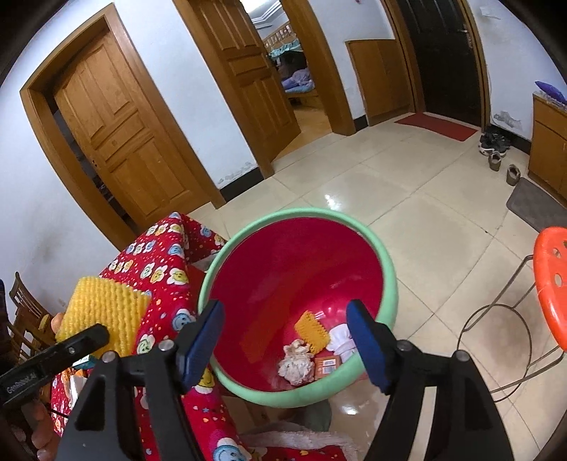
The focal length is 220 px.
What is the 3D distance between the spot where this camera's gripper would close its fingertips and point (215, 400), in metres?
0.12

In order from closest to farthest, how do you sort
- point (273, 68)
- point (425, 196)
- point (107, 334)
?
1. point (107, 334)
2. point (425, 196)
3. point (273, 68)

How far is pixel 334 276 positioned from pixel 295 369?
17.5 cm

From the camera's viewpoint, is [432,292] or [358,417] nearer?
[358,417]

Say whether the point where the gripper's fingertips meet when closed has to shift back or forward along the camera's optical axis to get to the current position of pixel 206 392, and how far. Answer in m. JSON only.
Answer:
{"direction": "forward", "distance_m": 0.026}

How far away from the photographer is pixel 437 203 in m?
0.88

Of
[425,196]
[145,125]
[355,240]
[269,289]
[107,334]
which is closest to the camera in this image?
[107,334]

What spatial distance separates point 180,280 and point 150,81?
4.767ft

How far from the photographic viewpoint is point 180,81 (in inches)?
38.80

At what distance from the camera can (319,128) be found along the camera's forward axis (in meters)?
2.12

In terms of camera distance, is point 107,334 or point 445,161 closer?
point 107,334

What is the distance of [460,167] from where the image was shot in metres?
0.97

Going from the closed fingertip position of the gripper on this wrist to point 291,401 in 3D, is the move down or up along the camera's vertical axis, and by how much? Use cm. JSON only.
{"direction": "down", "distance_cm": 8.8}

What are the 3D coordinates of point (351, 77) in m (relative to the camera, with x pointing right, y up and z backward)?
(0.586, 1.473, -1.401)

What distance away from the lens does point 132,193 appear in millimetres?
1520

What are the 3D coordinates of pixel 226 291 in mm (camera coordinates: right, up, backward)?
(-86, -67, -310)

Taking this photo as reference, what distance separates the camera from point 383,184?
112.7 centimetres

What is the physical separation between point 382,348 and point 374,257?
0.16 meters

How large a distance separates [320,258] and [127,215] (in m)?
2.11

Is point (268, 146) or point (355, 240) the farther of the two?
point (268, 146)

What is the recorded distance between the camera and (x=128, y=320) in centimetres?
14.2

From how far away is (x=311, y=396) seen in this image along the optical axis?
139mm

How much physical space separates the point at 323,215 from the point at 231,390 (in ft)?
0.75

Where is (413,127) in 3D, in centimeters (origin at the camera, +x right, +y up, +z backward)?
(117.7, 107.5, -149.8)

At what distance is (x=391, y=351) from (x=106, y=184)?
2.16 meters

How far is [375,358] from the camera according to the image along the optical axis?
0.249 ft

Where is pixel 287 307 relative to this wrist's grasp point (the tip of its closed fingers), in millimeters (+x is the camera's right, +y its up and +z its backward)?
(7, -86, -290)
